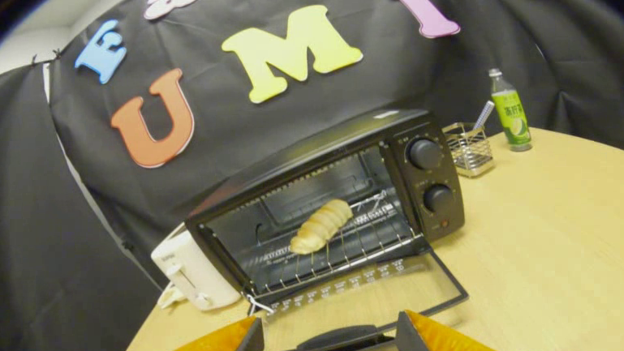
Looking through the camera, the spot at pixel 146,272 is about 808 mm away.
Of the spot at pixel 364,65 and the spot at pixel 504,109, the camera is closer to the spot at pixel 504,109.
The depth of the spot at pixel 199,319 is 364 mm.
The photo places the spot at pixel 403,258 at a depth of 313 mm.
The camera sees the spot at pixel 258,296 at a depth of 315 mm.
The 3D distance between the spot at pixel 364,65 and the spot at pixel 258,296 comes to 702 mm.
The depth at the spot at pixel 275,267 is 366 mm.
